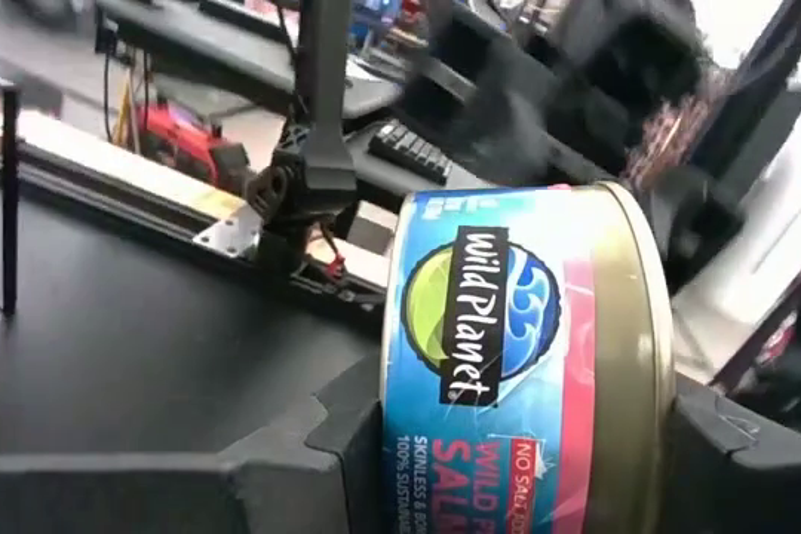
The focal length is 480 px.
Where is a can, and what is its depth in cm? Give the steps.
Position in the image: (527, 376)
Endpoints: (383, 358), (671, 358)
Size in the image = 671 - 383 = 288 px
Real size ≈ 4.5 cm
Depth = focal length · real size / size in the image = 480 · 4.5 / 288 = 7.5 cm
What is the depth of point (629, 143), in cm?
25.6
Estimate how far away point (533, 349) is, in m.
0.07
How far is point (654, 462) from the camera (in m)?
0.07
